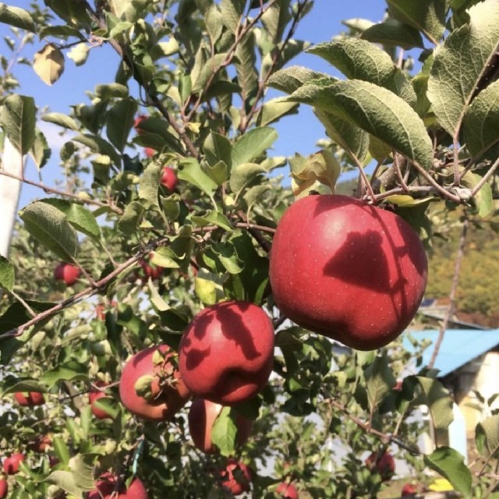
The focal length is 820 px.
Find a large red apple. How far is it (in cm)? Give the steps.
Location: (348, 270)
Edges: (279, 223), (413, 315)
Span in the image = sqrt((413 - 279)^2 + (315 - 223)^2) = 163 px
Actual span: about 8.8 cm
Distance from the camera = focal length * actual span / span in the image = 820 * 8.8 / 163 = 44.3 cm
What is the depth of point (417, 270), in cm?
44.8
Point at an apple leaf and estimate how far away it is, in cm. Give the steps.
Location: (372, 114)
Edges: (308, 83), (431, 145)
Span in the image = sqrt((431 - 308)^2 + (145 - 83)^2) = 138 px
Actual span: about 6.2 cm
Distance from the camera = focal length * actual span / span in the image = 820 * 6.2 / 138 = 36.8 cm
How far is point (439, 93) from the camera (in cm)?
39.1
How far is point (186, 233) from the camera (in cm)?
53.0
